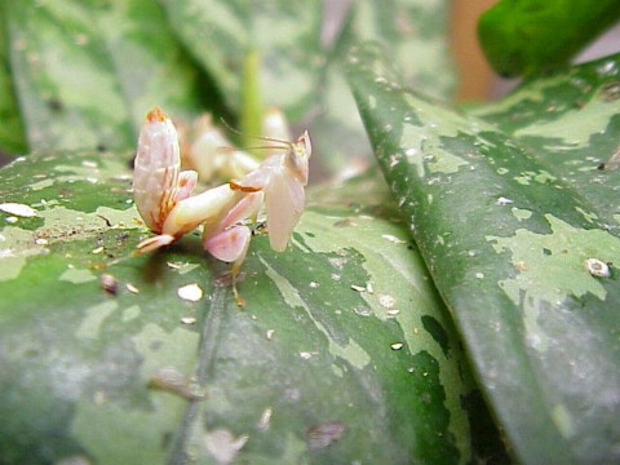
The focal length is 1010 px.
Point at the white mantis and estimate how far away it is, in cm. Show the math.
Location: (221, 199)
Edge pixels: (133, 186), (301, 204)
Apparent size = sqrt((301 - 133)^2 + (204 - 186)^2) = 169 px
Physical size ≈ 2.7 cm
Distance from the camera = focal length * physical size / apparent size = 1010 * 2.7 / 169 = 16.1 cm
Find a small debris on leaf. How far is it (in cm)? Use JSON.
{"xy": [176, 384], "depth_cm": 14.5}
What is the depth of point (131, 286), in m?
0.153
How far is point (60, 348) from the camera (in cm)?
14.3
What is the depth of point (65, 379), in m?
0.141
